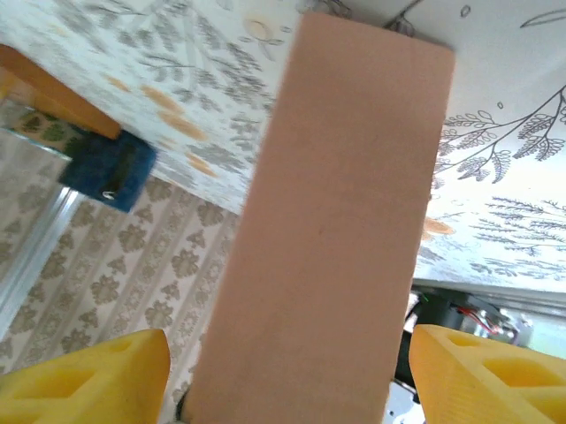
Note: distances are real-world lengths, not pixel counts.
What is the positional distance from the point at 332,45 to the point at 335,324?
0.066 m

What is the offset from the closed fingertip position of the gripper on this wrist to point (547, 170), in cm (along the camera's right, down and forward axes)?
(8.9, -5.0, 2.4)

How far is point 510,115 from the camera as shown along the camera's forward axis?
100mm

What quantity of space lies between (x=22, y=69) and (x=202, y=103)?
0.186 metres

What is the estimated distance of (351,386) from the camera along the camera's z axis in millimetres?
74

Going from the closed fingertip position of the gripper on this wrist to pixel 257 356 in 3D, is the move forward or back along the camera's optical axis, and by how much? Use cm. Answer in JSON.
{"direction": "back", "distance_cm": 1.8}

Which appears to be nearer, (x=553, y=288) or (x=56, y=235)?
(x=553, y=288)

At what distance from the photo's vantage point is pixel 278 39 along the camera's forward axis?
114mm

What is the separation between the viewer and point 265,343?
0.076 metres

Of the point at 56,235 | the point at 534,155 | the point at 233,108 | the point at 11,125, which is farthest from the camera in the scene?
the point at 56,235

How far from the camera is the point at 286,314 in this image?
0.077m

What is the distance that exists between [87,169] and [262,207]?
1.220 feet

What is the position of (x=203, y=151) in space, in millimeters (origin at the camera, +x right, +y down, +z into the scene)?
(-76, -56, 322)

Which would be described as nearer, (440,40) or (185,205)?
(440,40)

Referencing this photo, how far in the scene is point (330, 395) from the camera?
74mm

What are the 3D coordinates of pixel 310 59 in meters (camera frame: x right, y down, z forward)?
(0.006, -0.037, 0.083)

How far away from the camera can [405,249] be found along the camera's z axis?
3.04 inches

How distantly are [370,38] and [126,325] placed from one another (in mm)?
872

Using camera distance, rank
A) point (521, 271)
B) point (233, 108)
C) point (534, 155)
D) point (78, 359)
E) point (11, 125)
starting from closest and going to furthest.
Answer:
point (78, 359)
point (534, 155)
point (233, 108)
point (521, 271)
point (11, 125)

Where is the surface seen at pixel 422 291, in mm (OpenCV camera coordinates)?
(210, 123, 529)

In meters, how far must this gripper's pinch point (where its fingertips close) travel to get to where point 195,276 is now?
0.772

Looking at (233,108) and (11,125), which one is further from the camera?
(11,125)

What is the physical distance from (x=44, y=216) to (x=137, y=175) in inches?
21.39

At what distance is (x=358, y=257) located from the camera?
0.077 metres

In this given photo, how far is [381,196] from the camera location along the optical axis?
0.256 ft

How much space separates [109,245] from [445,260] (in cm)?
76.5

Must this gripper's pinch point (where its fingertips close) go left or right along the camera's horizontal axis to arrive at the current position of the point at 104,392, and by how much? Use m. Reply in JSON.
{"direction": "left", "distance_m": 0.035}
